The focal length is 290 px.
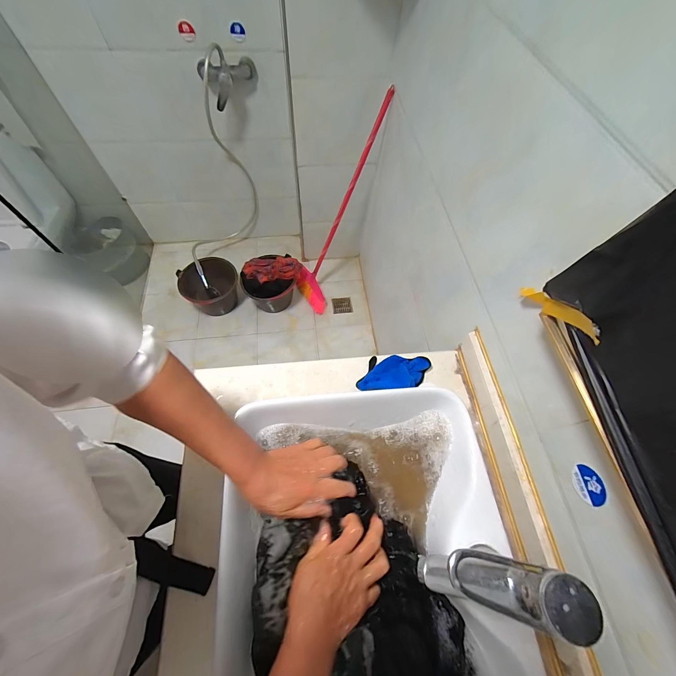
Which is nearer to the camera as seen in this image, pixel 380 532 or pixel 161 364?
pixel 161 364

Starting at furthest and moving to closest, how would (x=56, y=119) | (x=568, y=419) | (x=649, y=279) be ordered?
(x=56, y=119) → (x=568, y=419) → (x=649, y=279)

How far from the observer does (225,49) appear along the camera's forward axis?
3.490ft

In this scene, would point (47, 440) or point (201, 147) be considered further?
point (201, 147)

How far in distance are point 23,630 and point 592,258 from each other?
52.1 centimetres

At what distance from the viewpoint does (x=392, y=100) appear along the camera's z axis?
3.324ft

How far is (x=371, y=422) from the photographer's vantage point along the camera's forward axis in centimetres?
49.9

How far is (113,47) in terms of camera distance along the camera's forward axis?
987 millimetres

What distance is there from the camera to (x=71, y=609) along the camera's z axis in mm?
181

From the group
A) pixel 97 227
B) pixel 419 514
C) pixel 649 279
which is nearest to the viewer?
pixel 649 279

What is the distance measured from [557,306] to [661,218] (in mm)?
130

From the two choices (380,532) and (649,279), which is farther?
(380,532)

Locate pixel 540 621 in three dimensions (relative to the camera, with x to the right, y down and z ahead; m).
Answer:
(0.156, 0.219, 0.227)

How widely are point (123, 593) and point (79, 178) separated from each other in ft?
5.69

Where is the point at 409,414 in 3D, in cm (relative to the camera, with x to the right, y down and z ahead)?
(12.0, 12.8, 49.4)

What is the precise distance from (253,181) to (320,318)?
0.80 m

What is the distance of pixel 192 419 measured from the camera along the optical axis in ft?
1.15

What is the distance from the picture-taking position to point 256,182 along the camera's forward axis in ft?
5.09

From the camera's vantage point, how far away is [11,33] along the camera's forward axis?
980 mm

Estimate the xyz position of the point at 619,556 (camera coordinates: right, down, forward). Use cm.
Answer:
(32.7, 25.4, 34.2)

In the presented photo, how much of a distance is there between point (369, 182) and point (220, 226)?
913mm

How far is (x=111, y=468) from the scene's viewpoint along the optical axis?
15.24 inches

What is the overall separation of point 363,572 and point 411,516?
114mm
